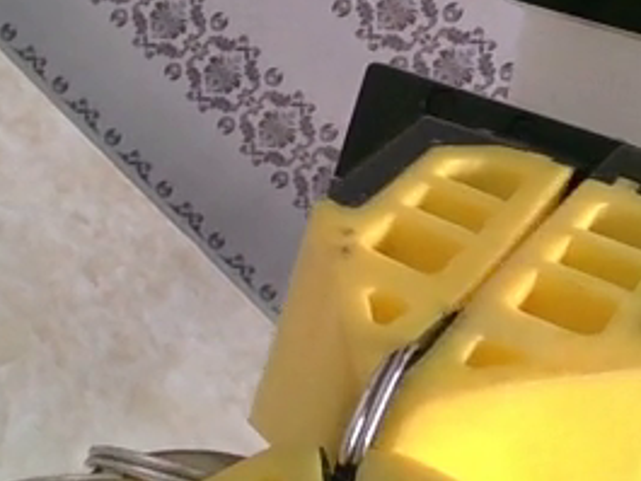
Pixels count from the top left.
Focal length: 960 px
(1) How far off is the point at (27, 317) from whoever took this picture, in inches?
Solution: About 20.3 in
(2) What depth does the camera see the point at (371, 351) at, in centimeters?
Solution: About 10.5 cm
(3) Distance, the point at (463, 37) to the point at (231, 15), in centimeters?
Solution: About 17.7 cm
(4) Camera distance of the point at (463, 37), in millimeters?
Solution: About 680 mm
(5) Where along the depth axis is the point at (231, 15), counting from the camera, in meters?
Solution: About 0.714 m
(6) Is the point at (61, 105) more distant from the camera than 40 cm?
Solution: Yes
